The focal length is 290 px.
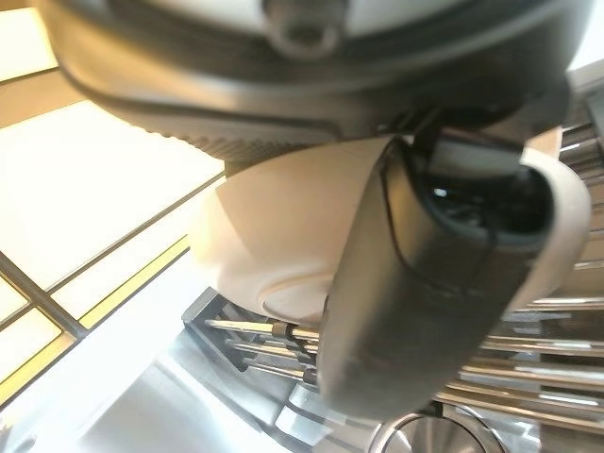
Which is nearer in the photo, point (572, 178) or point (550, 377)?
point (572, 178)

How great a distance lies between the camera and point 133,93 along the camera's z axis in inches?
2.39

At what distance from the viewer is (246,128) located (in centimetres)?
6.6

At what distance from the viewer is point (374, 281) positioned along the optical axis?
64mm

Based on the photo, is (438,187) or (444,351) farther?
(444,351)

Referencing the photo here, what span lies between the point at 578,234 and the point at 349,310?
0.06 meters

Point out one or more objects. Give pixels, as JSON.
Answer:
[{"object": "cream round plate", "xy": [275, 255]}]

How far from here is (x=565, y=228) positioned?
72 mm

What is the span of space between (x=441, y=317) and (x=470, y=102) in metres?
0.04

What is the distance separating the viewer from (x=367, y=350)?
0.269 feet

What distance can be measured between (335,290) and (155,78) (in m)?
0.07

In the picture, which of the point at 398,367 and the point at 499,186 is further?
the point at 398,367

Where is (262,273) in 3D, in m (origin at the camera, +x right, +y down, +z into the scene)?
(-0.021, 0.013, 0.111)

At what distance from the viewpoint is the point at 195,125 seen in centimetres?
6.7

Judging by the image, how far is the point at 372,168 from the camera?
6.3 centimetres

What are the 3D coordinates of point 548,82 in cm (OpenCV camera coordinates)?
(5.2, -3.5, 6.3)

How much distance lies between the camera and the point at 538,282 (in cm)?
8.0

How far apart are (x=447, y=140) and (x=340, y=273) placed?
0.04 metres
